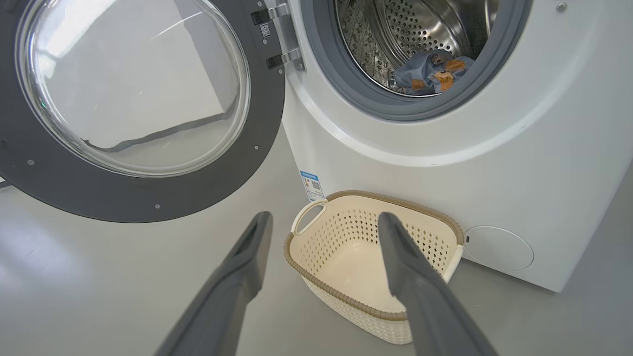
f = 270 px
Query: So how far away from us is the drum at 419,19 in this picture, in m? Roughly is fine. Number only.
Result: 0.59
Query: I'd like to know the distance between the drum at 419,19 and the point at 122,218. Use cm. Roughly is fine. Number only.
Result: 71
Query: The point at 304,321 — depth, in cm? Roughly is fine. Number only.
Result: 48
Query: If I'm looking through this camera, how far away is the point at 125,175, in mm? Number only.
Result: 394
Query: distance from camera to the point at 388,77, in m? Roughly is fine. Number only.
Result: 0.60
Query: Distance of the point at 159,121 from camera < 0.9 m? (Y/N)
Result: Y.
